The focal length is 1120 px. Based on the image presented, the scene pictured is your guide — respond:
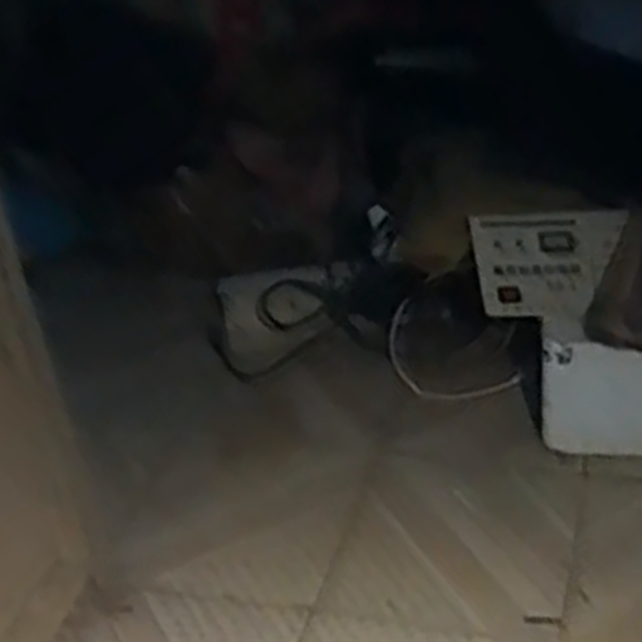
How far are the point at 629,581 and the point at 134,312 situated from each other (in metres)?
0.890

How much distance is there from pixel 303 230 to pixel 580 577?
730mm

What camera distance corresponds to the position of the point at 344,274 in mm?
1805

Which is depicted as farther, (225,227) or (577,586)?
(225,227)

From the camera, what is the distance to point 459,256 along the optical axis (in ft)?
5.073

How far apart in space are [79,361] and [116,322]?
8.3 cm

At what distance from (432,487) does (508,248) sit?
0.338 m

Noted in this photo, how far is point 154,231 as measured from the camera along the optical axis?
1837 millimetres

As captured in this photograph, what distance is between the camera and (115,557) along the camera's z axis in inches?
57.56

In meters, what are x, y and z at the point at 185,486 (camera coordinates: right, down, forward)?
(-0.178, 0.221, 1.535)

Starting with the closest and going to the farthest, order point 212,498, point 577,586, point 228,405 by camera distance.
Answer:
point 577,586, point 212,498, point 228,405

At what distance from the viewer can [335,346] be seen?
69.99 inches

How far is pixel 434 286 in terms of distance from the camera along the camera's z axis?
177.7cm

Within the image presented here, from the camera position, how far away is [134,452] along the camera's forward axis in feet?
5.258

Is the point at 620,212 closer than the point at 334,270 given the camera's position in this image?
Yes

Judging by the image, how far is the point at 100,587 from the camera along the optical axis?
145.7 cm

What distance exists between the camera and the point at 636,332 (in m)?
1.401

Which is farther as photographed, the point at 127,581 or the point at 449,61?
the point at 449,61

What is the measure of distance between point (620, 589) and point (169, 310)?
851 mm

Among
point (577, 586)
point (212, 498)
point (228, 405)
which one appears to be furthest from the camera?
point (228, 405)

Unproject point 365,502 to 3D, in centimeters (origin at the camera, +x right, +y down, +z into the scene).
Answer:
(6.2, 24.3, 150.8)

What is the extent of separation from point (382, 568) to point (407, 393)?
0.327 metres

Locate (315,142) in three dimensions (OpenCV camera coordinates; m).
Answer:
(-0.008, -0.288, 1.810)
